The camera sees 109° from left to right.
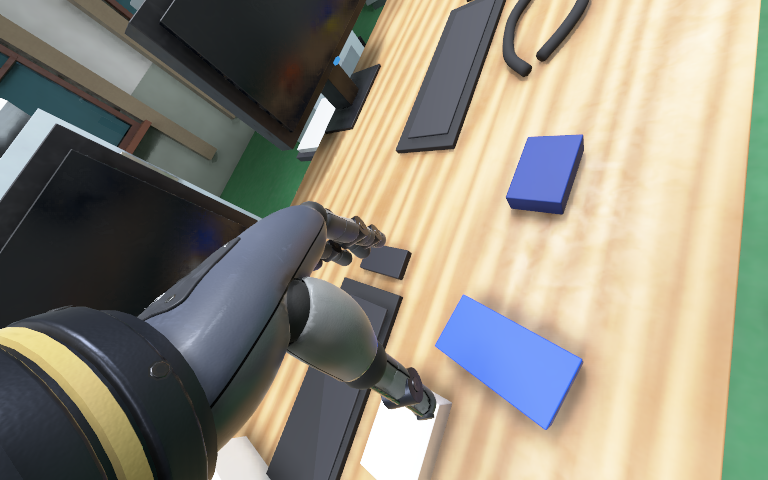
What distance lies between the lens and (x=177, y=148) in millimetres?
3134

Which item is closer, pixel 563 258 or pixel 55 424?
pixel 55 424

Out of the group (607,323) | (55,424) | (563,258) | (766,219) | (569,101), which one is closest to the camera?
(55,424)

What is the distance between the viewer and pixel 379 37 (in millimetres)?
1025

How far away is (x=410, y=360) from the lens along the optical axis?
0.48 m

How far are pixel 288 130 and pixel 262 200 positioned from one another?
226.7 cm

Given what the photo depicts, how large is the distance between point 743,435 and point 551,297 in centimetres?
83.8

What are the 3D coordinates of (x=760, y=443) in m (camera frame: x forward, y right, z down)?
(0.677, 0.926, 0.501)

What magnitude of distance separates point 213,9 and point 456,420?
88.5 cm

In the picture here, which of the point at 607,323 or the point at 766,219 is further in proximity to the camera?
the point at 766,219

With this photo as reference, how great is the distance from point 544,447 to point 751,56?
0.59 m

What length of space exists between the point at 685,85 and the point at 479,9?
52.2cm

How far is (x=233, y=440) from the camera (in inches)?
23.55

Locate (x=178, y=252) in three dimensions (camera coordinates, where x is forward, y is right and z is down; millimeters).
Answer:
(580, -433, 26)

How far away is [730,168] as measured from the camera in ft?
1.12

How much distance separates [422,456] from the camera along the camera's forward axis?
1.202ft

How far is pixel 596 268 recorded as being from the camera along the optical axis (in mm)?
379

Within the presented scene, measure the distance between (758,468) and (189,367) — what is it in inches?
48.88

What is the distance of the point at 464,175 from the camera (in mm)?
565

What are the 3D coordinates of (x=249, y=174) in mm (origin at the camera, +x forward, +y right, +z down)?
(3249, -1587, -773)

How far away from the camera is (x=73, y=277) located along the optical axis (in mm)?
472

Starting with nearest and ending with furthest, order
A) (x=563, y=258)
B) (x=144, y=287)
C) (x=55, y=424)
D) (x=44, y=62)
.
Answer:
(x=55, y=424), (x=563, y=258), (x=144, y=287), (x=44, y=62)

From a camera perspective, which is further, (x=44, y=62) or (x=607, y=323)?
(x=44, y=62)
